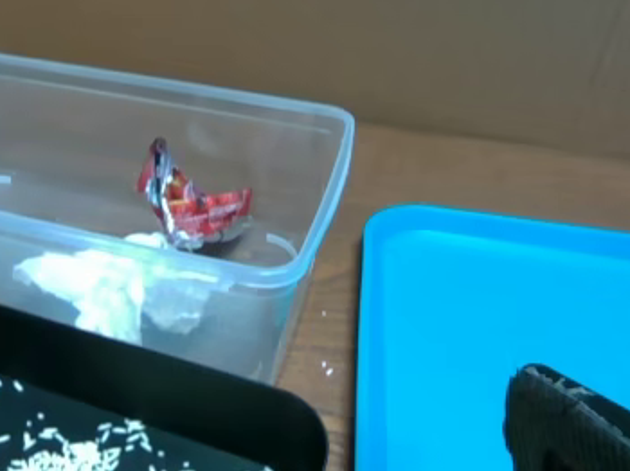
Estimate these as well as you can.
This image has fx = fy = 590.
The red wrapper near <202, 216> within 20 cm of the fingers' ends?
Nope.

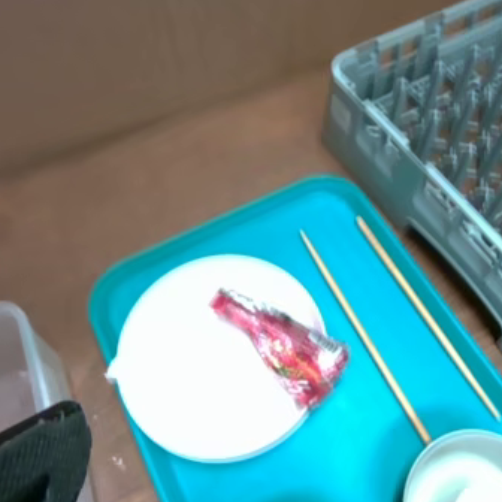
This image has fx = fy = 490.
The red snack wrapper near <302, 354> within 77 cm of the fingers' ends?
Yep.

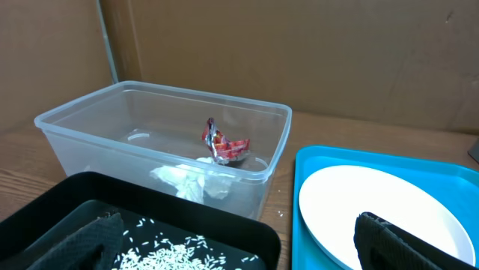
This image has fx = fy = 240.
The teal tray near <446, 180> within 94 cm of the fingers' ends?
Yep.

